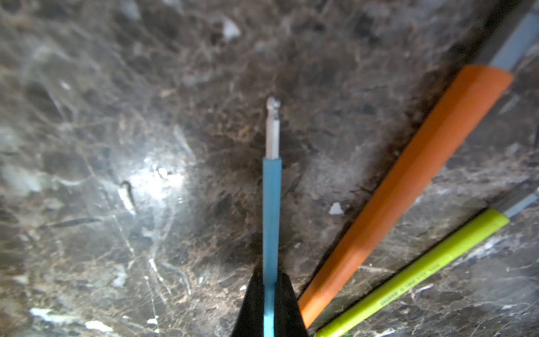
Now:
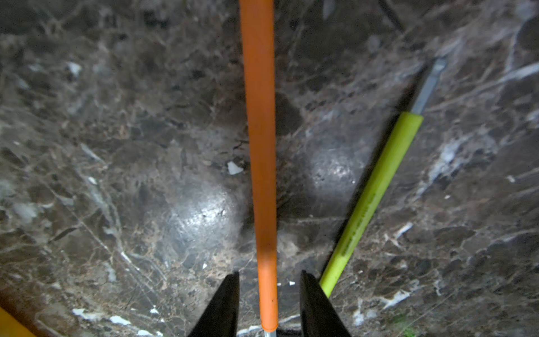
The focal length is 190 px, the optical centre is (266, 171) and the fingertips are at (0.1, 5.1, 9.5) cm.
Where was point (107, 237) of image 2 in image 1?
[141, 240]
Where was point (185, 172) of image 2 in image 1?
[287, 198]
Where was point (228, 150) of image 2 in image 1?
[343, 191]
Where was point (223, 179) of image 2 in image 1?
[319, 215]
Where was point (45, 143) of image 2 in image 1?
[118, 104]
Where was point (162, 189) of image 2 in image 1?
[249, 208]
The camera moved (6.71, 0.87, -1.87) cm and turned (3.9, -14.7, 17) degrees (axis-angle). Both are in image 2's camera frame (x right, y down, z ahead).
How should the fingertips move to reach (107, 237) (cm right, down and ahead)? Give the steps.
Same point in image 1: (141, 240)
Lens distortion: small
Corrected for the turn = (141, 240) rotated by (-3.9, 14.7, -17) degrees = (223, 271)
Disparity in x = 223 - 107 = 116 px
Pixels from centre = 223 - 266 = -43 px
Depth = (focal length * move right - pixels from centre * move ahead) / disparity = (190 * 6.71 - (-43) * (-1.87)) / 116 = (1274.9 - 80.41) / 116 = 1194.49 / 116 = 10.3 cm
Right of the camera: about -8.7 cm
Down from the camera: about 3.4 cm
From the fingertips = (right, down, depth) - fingertips = (-8.7, 3.4, 10.3) - (0.1, 5.1, 9.5) = (-8.8, -1.7, 0.8) cm
Would closing now pinch that exact spot? no
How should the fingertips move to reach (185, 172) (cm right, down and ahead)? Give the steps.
Same point in image 1: (287, 198)
Lens distortion: small
Corrected for the turn = (287, 198) rotated by (-3.9, 14.7, -17) degrees = (349, 198)
Disparity in x = 349 - 185 = 164 px
Pixels from centre = 349 - 266 = 83 px
Depth = (focal length * move right - pixels from centre * move ahead) / disparity = (190 * 6.71 - 83 * (-1.87)) / 164 = (1274.9 - (-155.21)) / 164 = 1430.11 / 164 = 8.7 cm
Right of the camera = (x - centre x) * depth / focal length = (185 - 266) * 8.7 / 190 = -3.7 cm
Down from the camera = (y - centre y) * depth / focal length = (172 - 171) * 8.7 / 190 = 0.0 cm
From the fingertips = (right, down, depth) - fingertips = (-3.7, 0.0, 8.7) - (0.1, 5.1, 9.5) = (-3.8, -5.1, -0.8) cm
Would closing now pinch that exact spot? no
